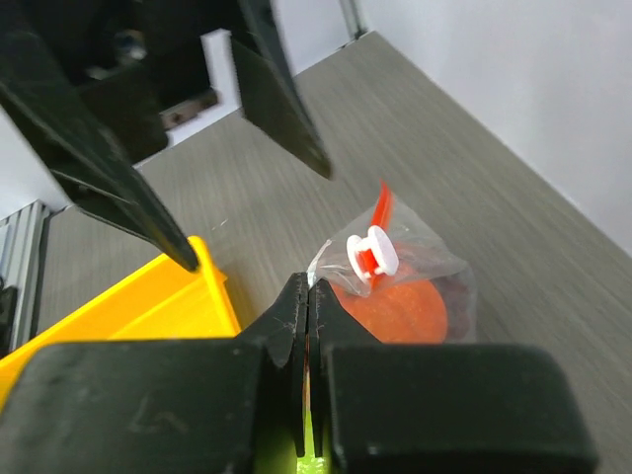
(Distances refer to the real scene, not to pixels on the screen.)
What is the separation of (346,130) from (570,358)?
0.400 meters

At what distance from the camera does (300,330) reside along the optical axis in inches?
3.51

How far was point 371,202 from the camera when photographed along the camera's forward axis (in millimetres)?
488

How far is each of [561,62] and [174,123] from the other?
0.312 meters

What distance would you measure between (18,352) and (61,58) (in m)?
0.494

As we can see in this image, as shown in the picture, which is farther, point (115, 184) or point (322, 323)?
point (115, 184)

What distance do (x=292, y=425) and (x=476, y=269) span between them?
1.222 ft

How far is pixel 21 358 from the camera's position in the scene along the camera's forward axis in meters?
0.500

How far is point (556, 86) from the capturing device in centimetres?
33.7

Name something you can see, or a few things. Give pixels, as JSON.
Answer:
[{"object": "slider", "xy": [372, 252]}]

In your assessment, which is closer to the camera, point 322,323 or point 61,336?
point 322,323

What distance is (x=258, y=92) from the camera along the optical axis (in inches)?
7.91

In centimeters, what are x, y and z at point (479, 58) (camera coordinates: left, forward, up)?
(-18.1, 42.9, 19.9)

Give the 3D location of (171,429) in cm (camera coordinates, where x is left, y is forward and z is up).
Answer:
(1.2, 3.0, -1.5)

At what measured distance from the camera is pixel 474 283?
0.384m

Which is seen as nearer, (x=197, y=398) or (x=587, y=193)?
(x=197, y=398)

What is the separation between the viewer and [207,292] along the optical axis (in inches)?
19.86

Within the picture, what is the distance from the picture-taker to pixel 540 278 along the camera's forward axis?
0.369 m
